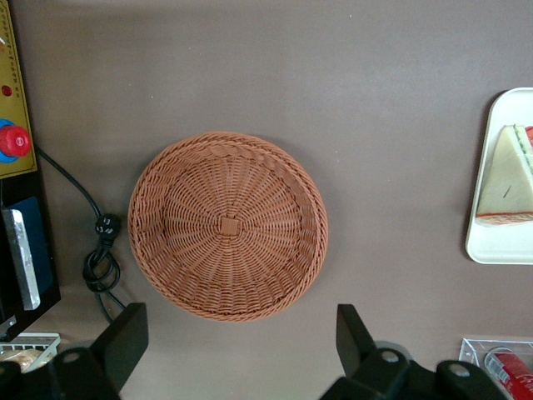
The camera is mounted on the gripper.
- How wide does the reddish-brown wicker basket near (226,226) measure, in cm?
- 28.9 centimetres.
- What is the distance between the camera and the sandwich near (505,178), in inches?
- 17.7 inches.
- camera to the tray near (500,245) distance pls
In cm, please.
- 51.3 centimetres.
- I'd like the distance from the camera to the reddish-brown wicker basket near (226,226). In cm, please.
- 50.9 centimetres.
